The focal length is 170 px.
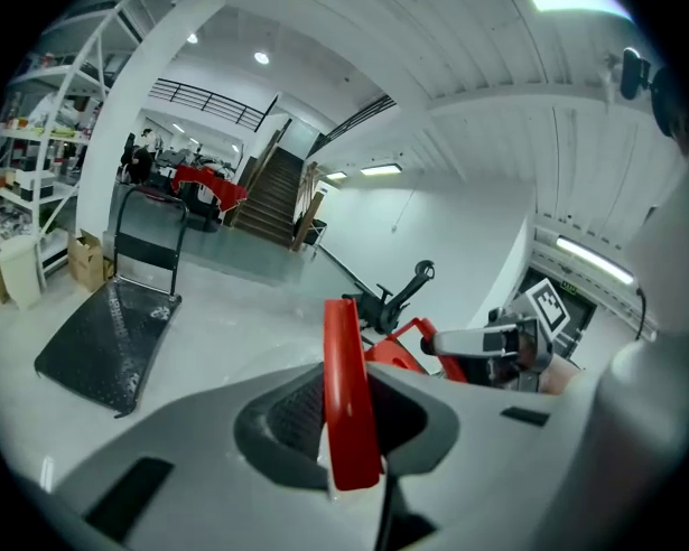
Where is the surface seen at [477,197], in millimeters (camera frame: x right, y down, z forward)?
(1832, -1082, 1862)

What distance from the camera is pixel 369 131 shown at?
7.088 feet

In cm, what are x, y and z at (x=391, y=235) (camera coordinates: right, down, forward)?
(87.3, -74.2, 303.6)

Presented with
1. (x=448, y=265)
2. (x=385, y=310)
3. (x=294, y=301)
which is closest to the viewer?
(x=385, y=310)

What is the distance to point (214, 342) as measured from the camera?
0.979m

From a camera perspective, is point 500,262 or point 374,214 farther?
point 374,214

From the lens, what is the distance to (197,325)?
1.004 meters

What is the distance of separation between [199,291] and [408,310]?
2.526m

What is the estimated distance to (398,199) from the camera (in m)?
3.142

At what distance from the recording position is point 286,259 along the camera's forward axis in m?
2.639

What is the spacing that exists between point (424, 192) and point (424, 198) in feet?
0.521

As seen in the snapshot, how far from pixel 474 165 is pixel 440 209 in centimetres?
82.8

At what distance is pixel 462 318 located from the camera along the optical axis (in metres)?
1.719

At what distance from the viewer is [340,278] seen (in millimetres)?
3137

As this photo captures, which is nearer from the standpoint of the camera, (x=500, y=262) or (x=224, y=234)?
(x=500, y=262)

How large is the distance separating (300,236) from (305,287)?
1634 millimetres

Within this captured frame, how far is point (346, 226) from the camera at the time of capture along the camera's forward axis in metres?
4.401

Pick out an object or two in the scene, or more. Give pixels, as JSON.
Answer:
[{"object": "red handle bar", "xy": [348, 385]}]
